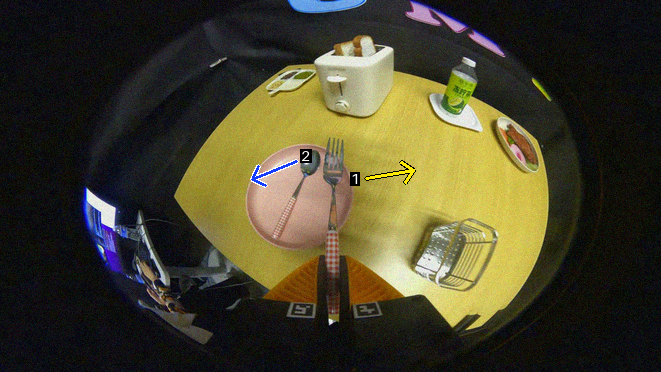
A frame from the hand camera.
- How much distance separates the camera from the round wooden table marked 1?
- 28.6cm
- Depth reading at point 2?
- 29.6cm
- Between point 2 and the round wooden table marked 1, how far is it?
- 30.2cm
